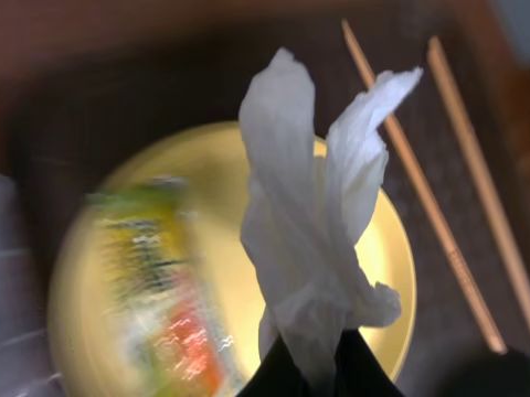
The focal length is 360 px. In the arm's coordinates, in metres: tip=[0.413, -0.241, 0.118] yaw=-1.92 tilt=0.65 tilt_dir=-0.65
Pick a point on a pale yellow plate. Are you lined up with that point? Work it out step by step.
Pale yellow plate: at (219, 181)
Where the gripper would land, going straight down: (311, 325)
Offset right in the picture ≈ -0.031 m
Offset up in the picture ≈ 0.062 m
Picture right, in the arm's axes = (cos(yaw), sin(yaw)) = (cos(-1.92), sin(-1.92)) = (-0.342, -0.940)
Picture up, in the arm's axes = (-sin(yaw), cos(yaw)) = (0.940, -0.342)
Move = offset right * picture right + offset up * picture up = -0.031 * (-0.342, -0.940) + 0.062 * (0.940, -0.342) = (0.069, 0.008) m
Target = tip + move = (0.413, -0.241) + (0.069, 0.008) = (0.482, -0.233) m
Distance to move = sqrt(0.069^2 + 0.008^2) = 0.069 m
Lined up (within 0.02 m)? 0.069 >= 0.02, so no
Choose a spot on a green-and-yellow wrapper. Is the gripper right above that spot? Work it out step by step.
Green-and-yellow wrapper: at (158, 288)
Where the gripper would land, going straight down: (311, 325)
Offset right in the picture ≈ -0.059 m
Offset up in the picture ≈ 0.001 m
Picture right, in the arm's axes = (cos(yaw), sin(yaw)) = (cos(-1.92), sin(-1.92)) = (-0.342, -0.940)
Picture up, in the arm's axes = (-sin(yaw), cos(yaw)) = (0.940, -0.342)
Move = offset right * picture right + offset up * picture up = -0.059 * (-0.342, -0.940) + 0.001 * (0.940, -0.342) = (0.021, 0.055) m
Target = tip + move = (0.413, -0.241) + (0.021, 0.055) = (0.434, -0.186) m
Distance to move = sqrt(0.021^2 + 0.055^2) = 0.059 m
Lined up (within 0.02 m)? 0.059 >= 0.02, so no
